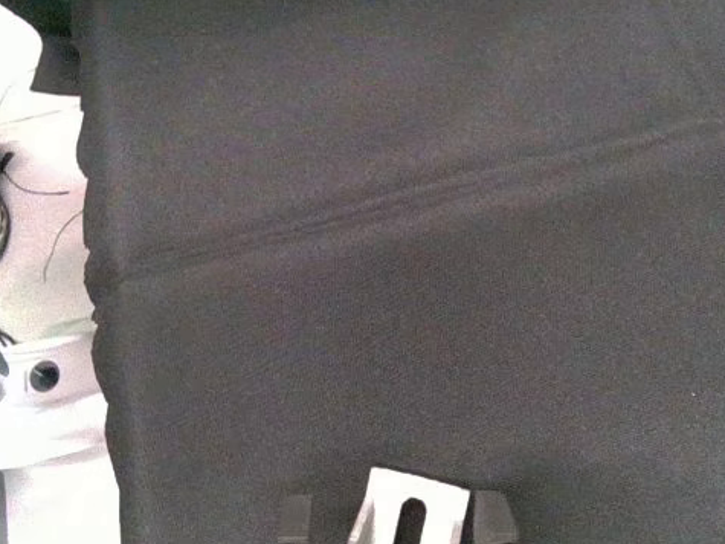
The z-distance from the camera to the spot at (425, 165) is 0.251 metres.
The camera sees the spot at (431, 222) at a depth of 0.243 metres.
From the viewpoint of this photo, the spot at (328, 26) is 0.277 metres away.
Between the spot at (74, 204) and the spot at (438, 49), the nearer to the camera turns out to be the spot at (438, 49).
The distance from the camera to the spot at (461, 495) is 0.202 metres.
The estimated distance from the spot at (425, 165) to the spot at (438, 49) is 0.056 metres.
